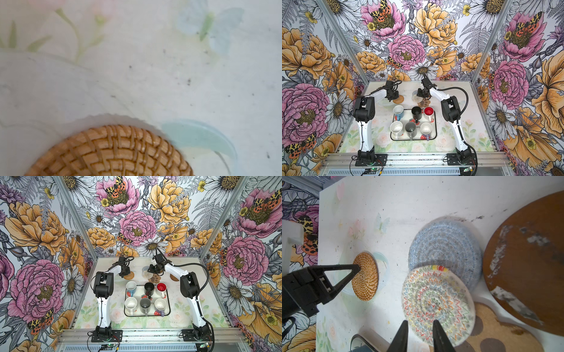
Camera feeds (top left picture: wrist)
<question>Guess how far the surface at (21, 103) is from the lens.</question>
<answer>Approximately 8.4 cm.</answer>
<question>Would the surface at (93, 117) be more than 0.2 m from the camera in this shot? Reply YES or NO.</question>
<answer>NO</answer>
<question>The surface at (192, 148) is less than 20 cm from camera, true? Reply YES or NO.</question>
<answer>YES</answer>
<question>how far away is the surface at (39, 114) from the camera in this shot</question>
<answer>Maybe 8.7 cm.</answer>
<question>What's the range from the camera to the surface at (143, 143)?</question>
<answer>The camera is 10.7 cm from the surface at (143, 143).</answer>
